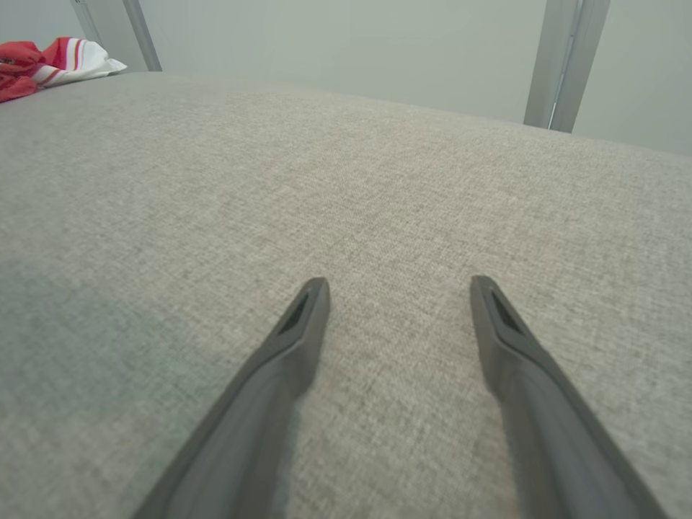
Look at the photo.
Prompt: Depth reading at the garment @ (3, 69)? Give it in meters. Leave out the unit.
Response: 0.347

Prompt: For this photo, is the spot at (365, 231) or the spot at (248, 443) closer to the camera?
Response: spot at (248, 443)

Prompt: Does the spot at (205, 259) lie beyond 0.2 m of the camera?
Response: Nope

